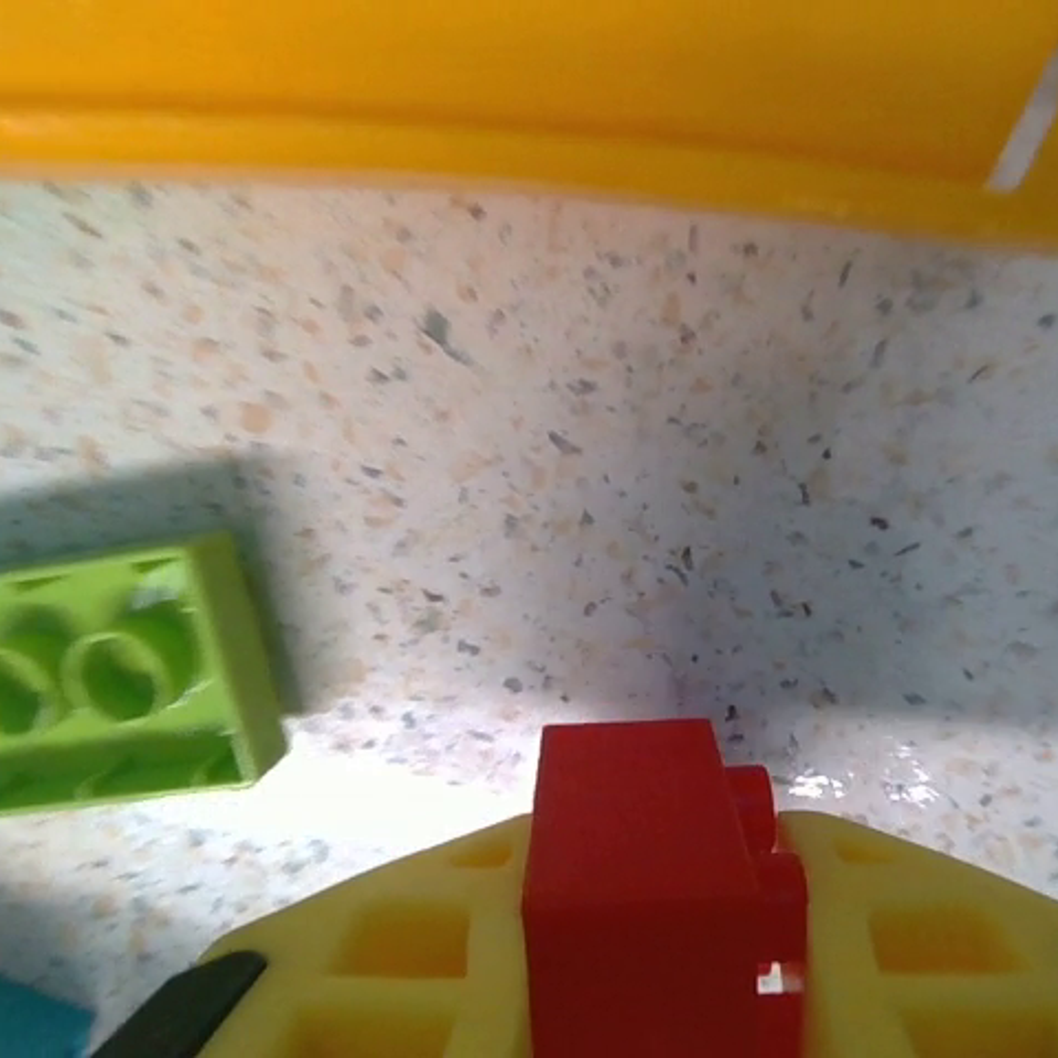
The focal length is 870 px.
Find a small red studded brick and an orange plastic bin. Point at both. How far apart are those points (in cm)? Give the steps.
Small red studded brick: pixel (651, 871), depth: about 7.3 cm
Orange plastic bin: pixel (611, 89), depth: about 6.4 cm
Offset in the image plane: about 6.2 cm
Depth offset = 7.3 - 6.4 = 0.9 cm
Total distance = sqrt(offset in the image plane^2 + depth offset^2) = sqrt(6.2^2 + 0.9^2) = 6.3 cm
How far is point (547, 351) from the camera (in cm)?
10.6
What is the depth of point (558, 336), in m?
0.10
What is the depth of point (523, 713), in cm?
11.7
